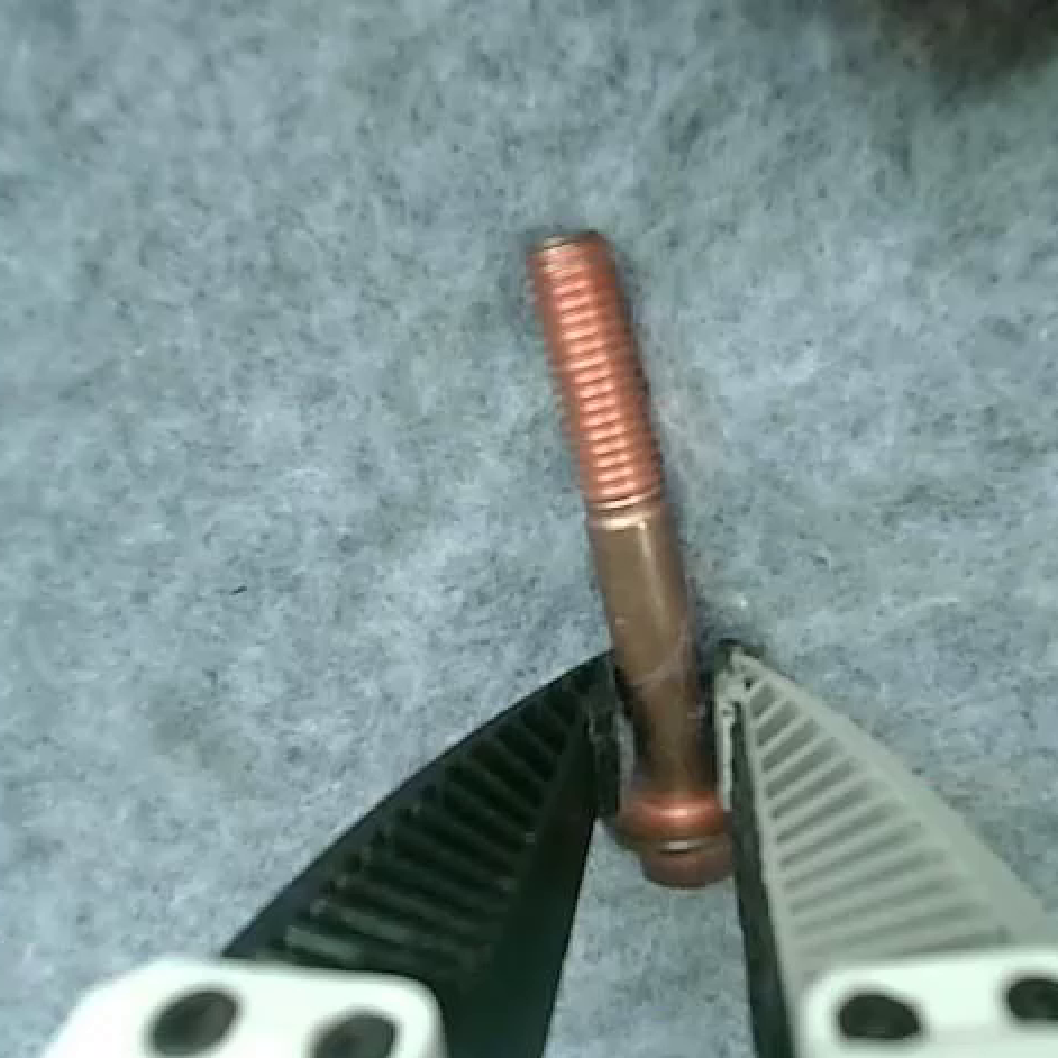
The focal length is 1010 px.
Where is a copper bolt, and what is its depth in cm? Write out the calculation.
Position in the image: (632, 560)
Edge pixels: (577, 233), (681, 886)
Size in the image = √((681 - 577)² + (886 - 233)²) = 661 px
Real size ≈ 7.6 cm
Depth = focal length · real size / size in the image = 1010 · 7.6 / 661 = 11.6 cm
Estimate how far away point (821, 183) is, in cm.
10.2
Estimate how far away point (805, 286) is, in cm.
10.6
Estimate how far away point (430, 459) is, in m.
0.117
